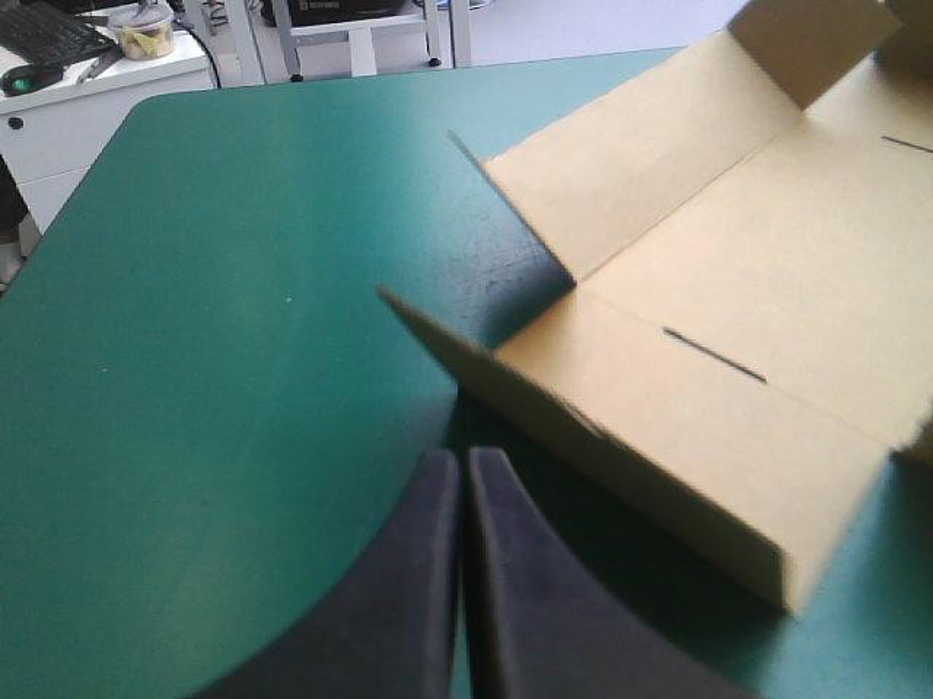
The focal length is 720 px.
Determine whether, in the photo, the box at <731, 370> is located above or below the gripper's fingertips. Above
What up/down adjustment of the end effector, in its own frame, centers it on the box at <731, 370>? Down 8.5cm
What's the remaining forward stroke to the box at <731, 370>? Roughly 23.0cm
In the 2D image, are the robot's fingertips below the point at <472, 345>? Yes
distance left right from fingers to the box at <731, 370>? Right 13.7cm
